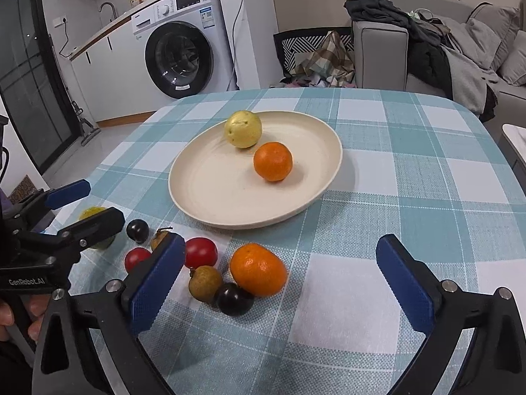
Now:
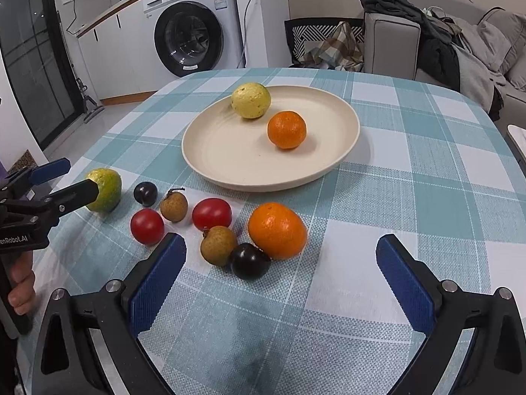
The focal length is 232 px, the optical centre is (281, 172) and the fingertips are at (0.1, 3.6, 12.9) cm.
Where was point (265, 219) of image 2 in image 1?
[244, 262]
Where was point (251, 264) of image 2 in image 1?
[235, 301]
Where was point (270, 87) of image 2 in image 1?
[257, 113]
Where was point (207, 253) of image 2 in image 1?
[194, 292]
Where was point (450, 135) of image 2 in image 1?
[440, 149]
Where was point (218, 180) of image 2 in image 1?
[202, 220]
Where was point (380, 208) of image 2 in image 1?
[364, 238]
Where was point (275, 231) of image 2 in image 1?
[254, 273]
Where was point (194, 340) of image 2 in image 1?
[188, 369]
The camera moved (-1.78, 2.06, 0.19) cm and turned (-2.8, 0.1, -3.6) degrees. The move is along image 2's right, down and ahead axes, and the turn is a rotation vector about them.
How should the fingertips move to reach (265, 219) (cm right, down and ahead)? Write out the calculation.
Match in image 1: (244, 262)
Lens distortion: too large to triangulate
Depth ≈ 14.0 cm
Right of the camera = (x - centre x) · depth / focal length = (265 - 281) · 14.0 / 232 = -1.0 cm
Down from the camera = (y - centre y) · depth / focal length = (219 - 172) · 14.0 / 232 = 2.8 cm
Offset = (right, down, depth) - fingertips = (-1.0, 2.8, 14.0) - (0.1, 3.6, 12.9) = (-1.1, -0.8, 1.1) cm
Between the fingers? maybe
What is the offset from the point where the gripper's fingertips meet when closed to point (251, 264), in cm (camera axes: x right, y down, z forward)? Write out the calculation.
Match in image 1: (235, 301)
Lens distortion: too large to triangulate
Depth ≈ 13.7 cm
Right of the camera ≈ -1.8 cm
Down from the camera ≈ 5.7 cm
Offset = (right, down, depth) - fingertips = (-1.8, 5.7, 13.7) - (0.1, 3.6, 12.9) = (-1.9, 2.1, 0.8) cm
Between the fingers? no
